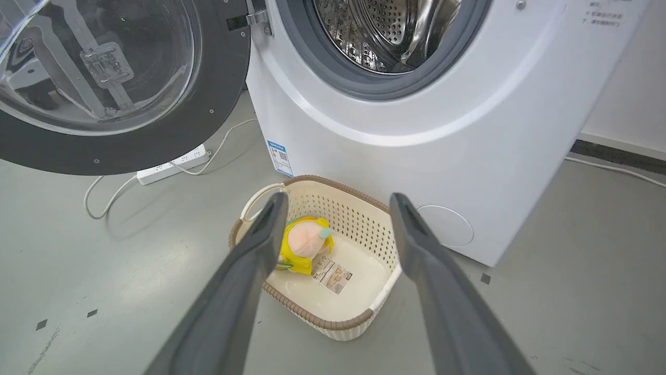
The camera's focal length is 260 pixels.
Estimate depth: the surface at x=80, y=274. Give it in centimeters. 61.8
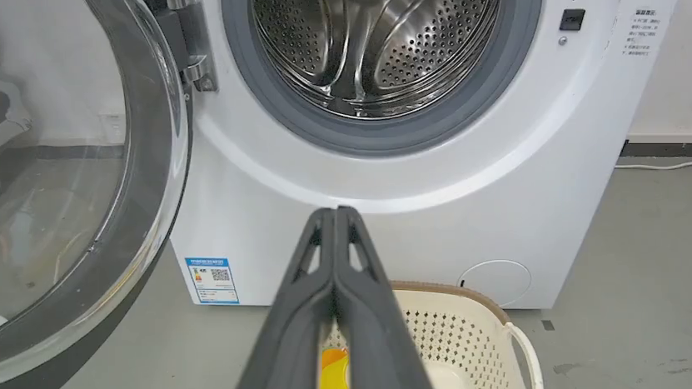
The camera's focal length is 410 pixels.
Estimate depth: the surface at x=472, y=374. Give it in centimeters. 57.7
